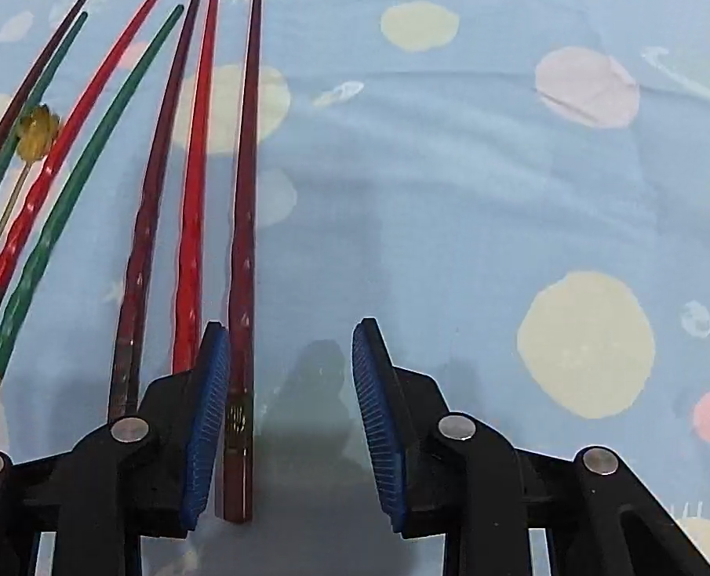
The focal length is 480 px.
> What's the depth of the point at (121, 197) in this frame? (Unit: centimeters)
17.0 cm.
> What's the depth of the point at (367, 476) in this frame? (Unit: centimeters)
13.0 cm.
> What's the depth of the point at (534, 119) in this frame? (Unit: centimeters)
17.0 cm.
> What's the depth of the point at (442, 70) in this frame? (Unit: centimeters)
18.2 cm.
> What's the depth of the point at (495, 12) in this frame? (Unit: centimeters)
19.4 cm.
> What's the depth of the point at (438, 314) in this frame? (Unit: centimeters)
14.7 cm.
